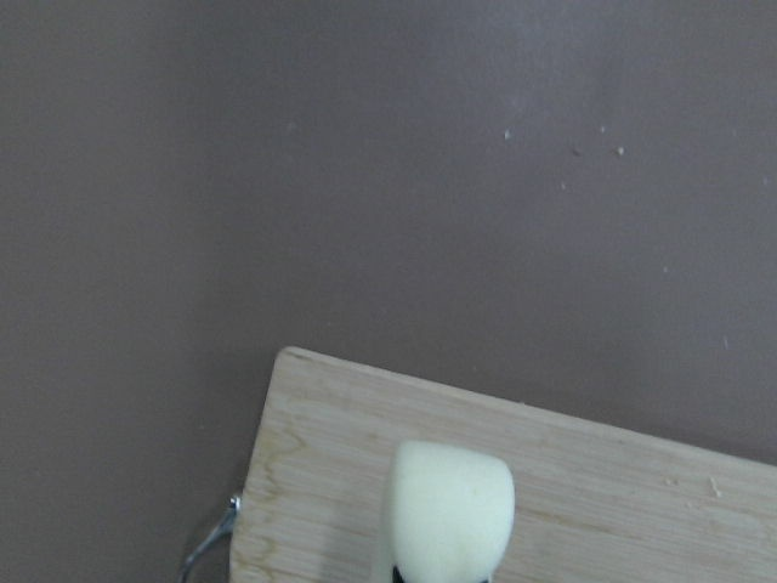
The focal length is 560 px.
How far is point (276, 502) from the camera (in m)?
0.224
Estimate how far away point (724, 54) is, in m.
0.255
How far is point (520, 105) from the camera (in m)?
0.253
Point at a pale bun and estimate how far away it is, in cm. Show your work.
Location: (448, 504)
Endpoints: (383, 507), (510, 534)
Apparent size = sqrt((510 - 383)**2 + (534 - 507)**2) = 130 px
Real size ~ 3.5 cm
Depth = focal length * real size / apparent size = 560 * 3.5 / 130 = 15.1 cm
